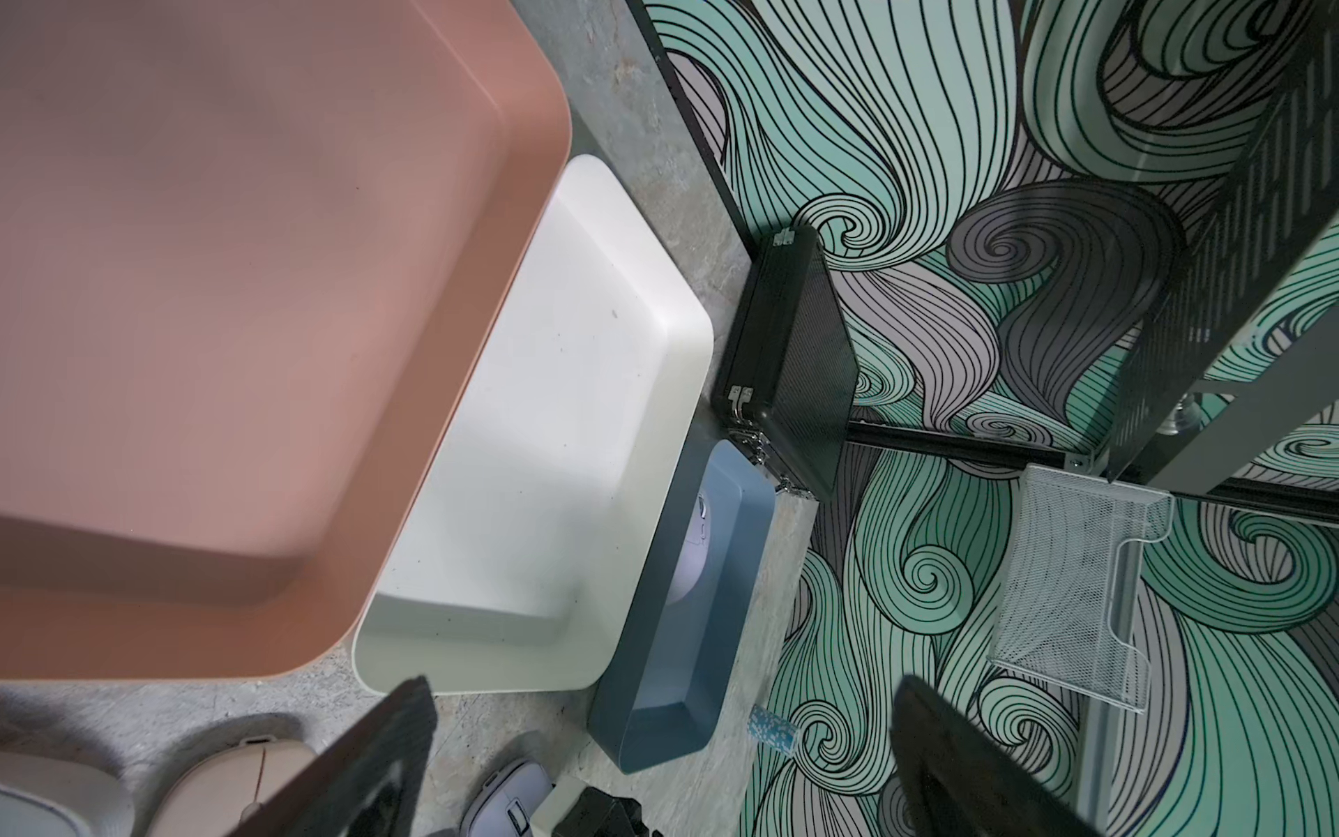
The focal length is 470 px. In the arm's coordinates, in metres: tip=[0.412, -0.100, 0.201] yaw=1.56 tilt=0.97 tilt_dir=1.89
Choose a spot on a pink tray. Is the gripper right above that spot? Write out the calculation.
Pink tray: pixel (281, 172)
Going straight down, the gripper lands at: (311, 501)
Gap right in the picture ≈ 0.005 m (measured in the arm's xy plane; from this camera angle, the point appears left of the landing spot)
Gap up in the picture ≈ 0.124 m
Picture right, in the arm's axes = (cos(yaw), sin(yaw)) = (cos(1.56), sin(1.56)) = (0.011, 1.000)
Picture up, in the arm's axes = (-sin(yaw), cos(yaw)) = (-1.000, 0.011)
Move = gap right × picture right + gap up × picture up = 0.005 × (0.011, 1.000) + 0.124 × (-1.000, 0.011) = (-0.124, 0.006) m
Goal = tip + move = (0.412, -0.100) + (-0.124, 0.006) = (0.288, -0.094) m
Length of the move = √((-0.124)² + 0.006²) = 0.124 m
Lined up (within 0.02 m)? 0.124 ≥ 0.02, so no
